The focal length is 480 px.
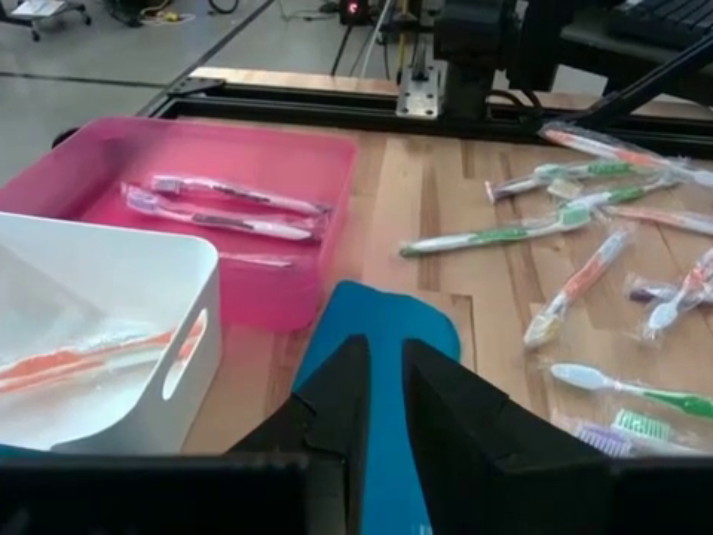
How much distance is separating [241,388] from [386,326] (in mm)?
111

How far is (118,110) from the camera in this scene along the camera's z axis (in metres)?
2.601

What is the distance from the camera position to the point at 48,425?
273mm

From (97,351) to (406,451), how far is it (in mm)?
198

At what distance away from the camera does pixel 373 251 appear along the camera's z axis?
0.417m

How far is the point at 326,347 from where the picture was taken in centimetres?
33.1

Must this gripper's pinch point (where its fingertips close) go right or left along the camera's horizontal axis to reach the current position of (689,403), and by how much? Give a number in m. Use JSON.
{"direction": "right", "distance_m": 0.199}

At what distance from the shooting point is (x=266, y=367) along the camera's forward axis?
0.319m

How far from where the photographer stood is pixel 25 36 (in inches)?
135.26

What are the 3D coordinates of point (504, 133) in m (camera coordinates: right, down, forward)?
(0.176, -0.160, 0.580)

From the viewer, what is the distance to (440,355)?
9.6cm

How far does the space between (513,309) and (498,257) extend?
0.204ft

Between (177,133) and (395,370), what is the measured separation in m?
0.334

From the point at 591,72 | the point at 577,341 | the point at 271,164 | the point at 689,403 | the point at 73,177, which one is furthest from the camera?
the point at 591,72

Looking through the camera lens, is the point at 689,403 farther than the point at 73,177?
No

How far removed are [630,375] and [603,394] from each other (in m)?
0.033

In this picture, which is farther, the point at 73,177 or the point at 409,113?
the point at 409,113

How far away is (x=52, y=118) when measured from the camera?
251.4 cm

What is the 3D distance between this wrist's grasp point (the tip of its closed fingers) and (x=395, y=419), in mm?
197

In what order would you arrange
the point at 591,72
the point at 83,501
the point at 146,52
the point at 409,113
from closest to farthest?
the point at 83,501
the point at 409,113
the point at 591,72
the point at 146,52

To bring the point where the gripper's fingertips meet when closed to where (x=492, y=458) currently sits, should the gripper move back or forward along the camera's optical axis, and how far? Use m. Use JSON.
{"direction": "back", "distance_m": 0.050}

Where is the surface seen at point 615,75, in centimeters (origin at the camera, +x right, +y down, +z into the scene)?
(38.8, -28.8, 72.9)

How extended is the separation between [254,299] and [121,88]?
3.063 m

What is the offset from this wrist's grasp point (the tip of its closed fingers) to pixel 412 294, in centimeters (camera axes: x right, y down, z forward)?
(3.6, 0.1, 26.8)

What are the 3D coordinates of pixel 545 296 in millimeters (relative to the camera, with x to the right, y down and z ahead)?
(149, 23, 382)

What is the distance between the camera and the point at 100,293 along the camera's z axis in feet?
1.081

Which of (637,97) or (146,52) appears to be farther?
(146,52)
